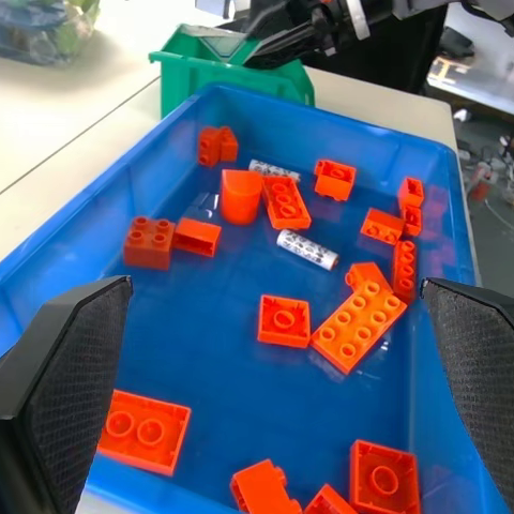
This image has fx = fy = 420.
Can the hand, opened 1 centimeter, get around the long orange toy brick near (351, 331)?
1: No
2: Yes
1
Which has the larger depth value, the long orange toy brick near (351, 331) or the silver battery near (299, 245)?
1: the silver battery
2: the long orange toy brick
1
